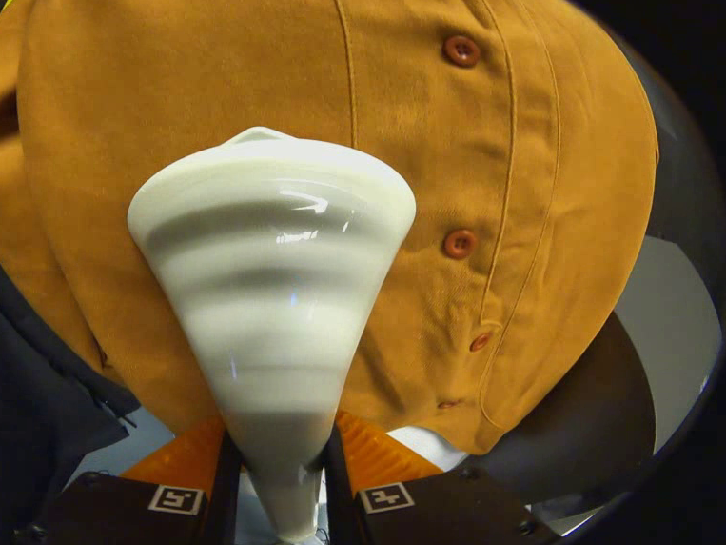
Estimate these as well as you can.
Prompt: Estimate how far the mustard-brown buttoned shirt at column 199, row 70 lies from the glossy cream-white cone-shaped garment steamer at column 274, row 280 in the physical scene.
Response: Roughly 8.8 cm.

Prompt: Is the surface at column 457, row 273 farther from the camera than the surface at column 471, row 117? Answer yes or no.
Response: yes

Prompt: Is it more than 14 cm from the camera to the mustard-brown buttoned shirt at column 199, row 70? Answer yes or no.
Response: no

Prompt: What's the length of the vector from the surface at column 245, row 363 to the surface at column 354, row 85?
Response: 11.9 cm or so.

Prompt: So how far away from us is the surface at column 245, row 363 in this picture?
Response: Maybe 9.6 cm.

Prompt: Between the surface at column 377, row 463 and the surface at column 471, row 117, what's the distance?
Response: Around 15.1 cm, point to point.

